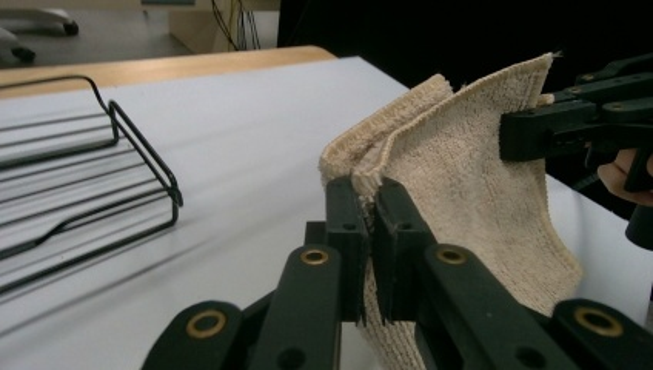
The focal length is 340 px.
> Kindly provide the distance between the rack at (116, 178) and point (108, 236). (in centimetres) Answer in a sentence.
The estimated distance from point (108, 236) to the rack at (116, 178) is 6.0 cm.
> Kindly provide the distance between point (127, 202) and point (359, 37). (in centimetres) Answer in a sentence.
The estimated distance from point (359, 37) to point (127, 202) is 136.6 cm.
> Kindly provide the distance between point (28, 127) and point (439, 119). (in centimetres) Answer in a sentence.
The estimated distance from point (439, 119) to point (28, 127) is 33.5 cm.
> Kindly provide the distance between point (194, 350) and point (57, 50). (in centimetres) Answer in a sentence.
The estimated distance from point (57, 50) to point (194, 350) is 197.2 cm.
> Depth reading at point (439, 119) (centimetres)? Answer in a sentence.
Along the camera's viewing axis, point (439, 119) is 14.0 cm out.
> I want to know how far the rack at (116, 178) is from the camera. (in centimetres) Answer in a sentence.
The range from the camera to the rack at (116, 178) is 26.6 cm.
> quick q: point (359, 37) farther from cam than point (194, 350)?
yes
